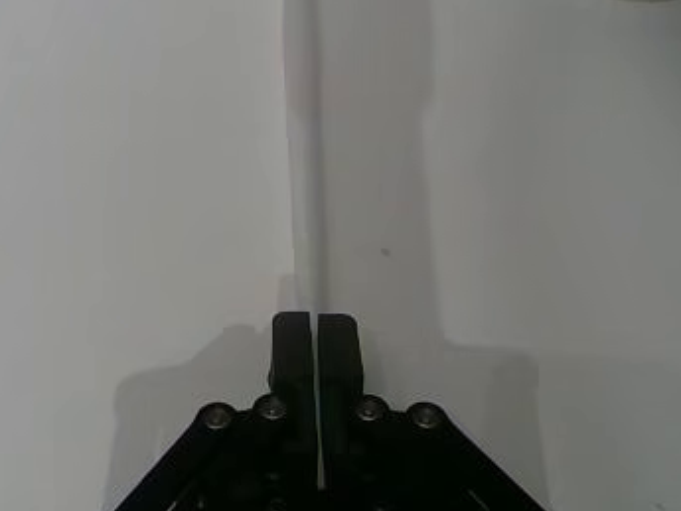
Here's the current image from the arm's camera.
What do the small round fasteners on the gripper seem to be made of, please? Shiny metal
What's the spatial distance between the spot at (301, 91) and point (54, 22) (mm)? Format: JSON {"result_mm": 75}
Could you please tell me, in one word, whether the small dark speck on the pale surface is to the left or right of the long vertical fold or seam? Right
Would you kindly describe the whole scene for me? A black two-fingered gripper reaches in from the bottom of the view, with its fingers nearly closed, over a plain whitish surface. A long fold or seam runs up from the fingertips to the top of the photo, and soft grey shadows fall around the gripper. The surface is otherwise mostly bare, apart from a small dark speck and a bit of something at the top right edge.
